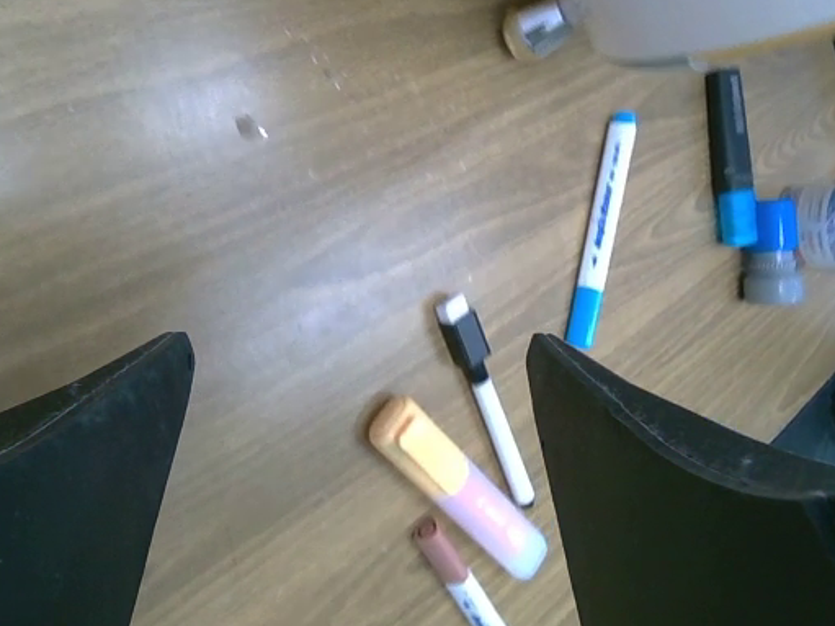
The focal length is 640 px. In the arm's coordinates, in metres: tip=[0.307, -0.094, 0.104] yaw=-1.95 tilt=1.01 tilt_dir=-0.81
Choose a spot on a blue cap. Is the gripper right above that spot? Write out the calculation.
Blue cap: pixel (737, 231)
Where the gripper would land: (227, 323)
Gap right in the image ≈ 0.309 m
Gap up in the image ≈ 0.040 m
Image right, in the arm's axes = (cos(yaw), sin(yaw)) = (cos(-1.95), sin(-1.95)) = (-0.370, -0.929)
Image up, in the arm's axes = (-sin(yaw), cos(yaw)) = (0.929, -0.370)
Move = gap right · image right + gap up · image up = 0.309 · (-0.370, -0.929) + 0.040 · (0.929, -0.370) = (-0.077, -0.302) m
New position = tip + move = (0.307, -0.094) + (-0.077, -0.302) = (0.230, -0.396) m
Length of the move = √((-0.077)² + (-0.302)²) = 0.312 m
Lined up (within 0.02 m)? 0.312 ≥ 0.02, so no
